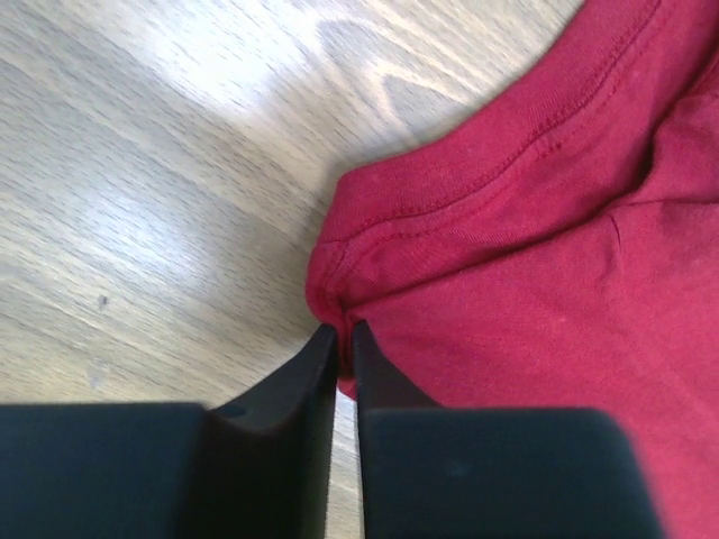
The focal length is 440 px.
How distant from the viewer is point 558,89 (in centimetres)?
13.6

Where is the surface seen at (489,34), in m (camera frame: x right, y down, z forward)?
(0.038, -0.072, 0.131)

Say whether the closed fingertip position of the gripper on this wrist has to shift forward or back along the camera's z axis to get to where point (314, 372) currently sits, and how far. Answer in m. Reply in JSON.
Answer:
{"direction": "back", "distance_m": 0.052}

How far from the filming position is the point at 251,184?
0.133m

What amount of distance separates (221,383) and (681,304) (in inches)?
7.04

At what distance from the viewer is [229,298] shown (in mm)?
144

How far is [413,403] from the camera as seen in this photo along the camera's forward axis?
0.080 metres

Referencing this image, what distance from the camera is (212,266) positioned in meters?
0.139

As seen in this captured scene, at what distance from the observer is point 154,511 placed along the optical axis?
3.1 centimetres

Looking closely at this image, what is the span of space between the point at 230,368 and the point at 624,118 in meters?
0.156

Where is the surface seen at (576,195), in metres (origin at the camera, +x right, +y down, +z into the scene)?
(0.073, -0.027, 0.150)

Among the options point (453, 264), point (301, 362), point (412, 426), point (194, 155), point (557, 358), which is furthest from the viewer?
point (557, 358)

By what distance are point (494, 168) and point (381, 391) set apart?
8.8cm

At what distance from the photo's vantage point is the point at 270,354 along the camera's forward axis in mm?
153

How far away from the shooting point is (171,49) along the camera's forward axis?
118mm

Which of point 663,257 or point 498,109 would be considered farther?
point 663,257

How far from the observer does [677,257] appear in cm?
16.3

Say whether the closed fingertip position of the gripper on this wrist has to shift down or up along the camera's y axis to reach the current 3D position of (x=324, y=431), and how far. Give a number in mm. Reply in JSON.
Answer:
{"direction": "down", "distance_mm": 23}

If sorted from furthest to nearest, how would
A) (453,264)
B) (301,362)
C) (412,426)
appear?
(453,264)
(301,362)
(412,426)

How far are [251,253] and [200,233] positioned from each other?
0.054 ft

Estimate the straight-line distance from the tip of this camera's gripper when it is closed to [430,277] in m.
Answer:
0.033

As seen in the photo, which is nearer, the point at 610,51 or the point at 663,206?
the point at 610,51

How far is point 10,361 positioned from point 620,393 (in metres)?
0.227

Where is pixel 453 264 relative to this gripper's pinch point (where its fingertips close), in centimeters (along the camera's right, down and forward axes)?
(3.7, -2.0, 0.1)

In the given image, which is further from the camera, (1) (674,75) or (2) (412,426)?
(1) (674,75)

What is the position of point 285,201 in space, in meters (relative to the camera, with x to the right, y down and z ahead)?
(-0.024, -0.023, 0.137)

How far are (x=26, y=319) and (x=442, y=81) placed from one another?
0.147 m
